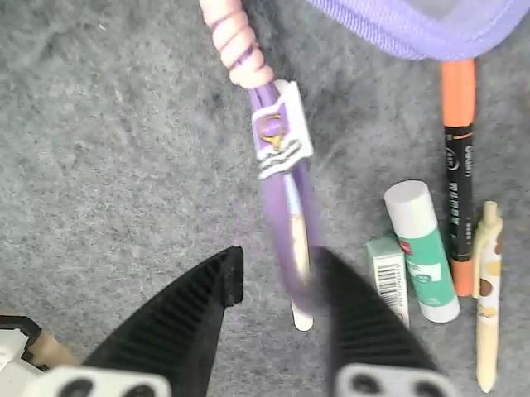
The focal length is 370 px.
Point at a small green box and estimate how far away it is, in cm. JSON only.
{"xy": [388, 277], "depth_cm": 19.4}
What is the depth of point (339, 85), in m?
0.169
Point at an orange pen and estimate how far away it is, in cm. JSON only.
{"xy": [459, 99], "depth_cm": 15.8}
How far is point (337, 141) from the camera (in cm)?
18.0
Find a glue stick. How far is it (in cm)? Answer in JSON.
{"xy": [421, 247], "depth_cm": 18.3}
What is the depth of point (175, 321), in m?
0.093
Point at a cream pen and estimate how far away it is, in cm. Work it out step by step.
Pixel: (487, 298)
Endpoints: (473, 296), (499, 297)
Apparent span = sqrt((499 - 473)^2 + (297 - 296)^2) = 26 px
True span ≈ 1.4 cm
Depth = focal length * true span / apparent span = 370 * 1.4 / 26 = 19.9 cm
